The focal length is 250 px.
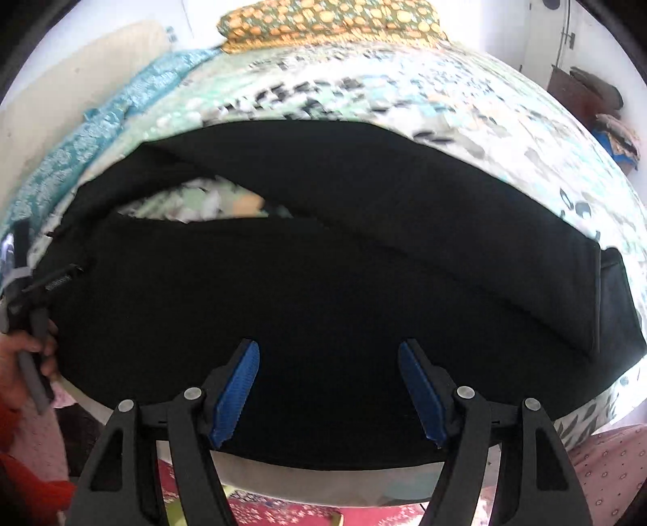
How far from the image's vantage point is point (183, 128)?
14.16 inches

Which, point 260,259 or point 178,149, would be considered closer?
point 260,259

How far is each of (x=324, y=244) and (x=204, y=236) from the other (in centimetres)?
9.9

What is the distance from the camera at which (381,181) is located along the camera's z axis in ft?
0.606

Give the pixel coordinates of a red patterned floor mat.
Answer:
(282,510)

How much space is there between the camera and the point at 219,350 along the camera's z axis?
0.144m

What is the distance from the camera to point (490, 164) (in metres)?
0.207

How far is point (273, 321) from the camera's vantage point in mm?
150

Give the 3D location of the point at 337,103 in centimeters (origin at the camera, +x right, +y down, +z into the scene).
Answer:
(1.5, -26.2, 30.6)

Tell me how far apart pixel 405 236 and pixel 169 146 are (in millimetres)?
308

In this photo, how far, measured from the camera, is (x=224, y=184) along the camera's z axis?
0.223 meters

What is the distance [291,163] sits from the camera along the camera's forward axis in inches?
7.92

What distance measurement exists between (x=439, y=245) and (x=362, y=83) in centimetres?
37.7

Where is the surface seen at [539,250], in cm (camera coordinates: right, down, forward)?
(16.6, -2.2, 14.2)

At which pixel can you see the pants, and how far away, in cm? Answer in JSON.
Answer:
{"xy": [323, 291], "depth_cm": 15.5}

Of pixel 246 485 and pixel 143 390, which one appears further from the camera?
pixel 143 390

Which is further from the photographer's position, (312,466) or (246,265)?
(246,265)

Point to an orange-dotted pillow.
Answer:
(332,20)

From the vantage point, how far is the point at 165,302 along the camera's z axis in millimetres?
161

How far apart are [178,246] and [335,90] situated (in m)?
0.360
